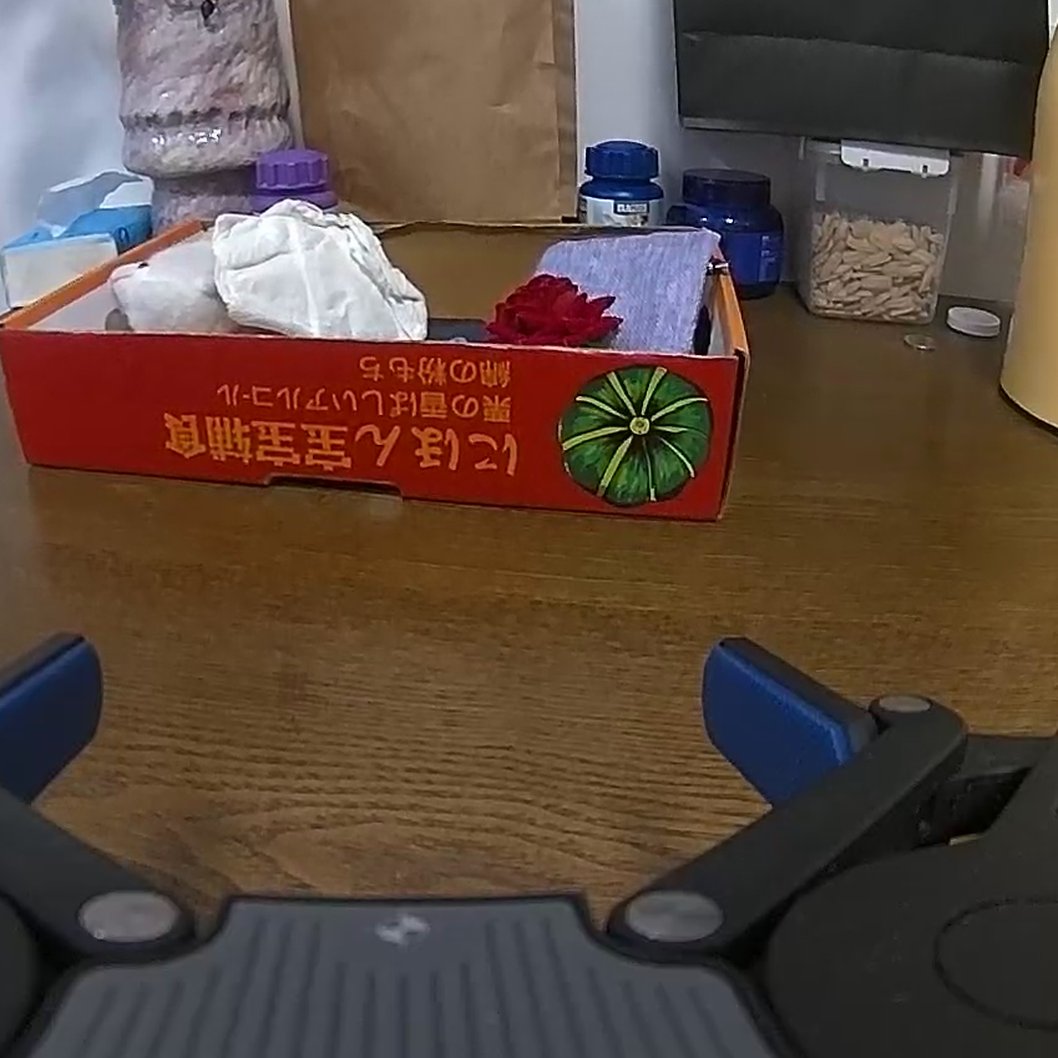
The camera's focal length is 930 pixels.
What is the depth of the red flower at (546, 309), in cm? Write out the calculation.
True size ~ 5.1 cm
Edges: (497, 308), (608, 311)
Size in pixels = sqrt((608 - 497)**2 + (311 - 308)**2) = 111 px
Depth = focal length * true size / size in pixels = 930 * 5.1 / 111 = 42.7 cm
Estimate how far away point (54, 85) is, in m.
0.778
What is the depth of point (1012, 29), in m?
0.454
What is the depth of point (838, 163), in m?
0.533
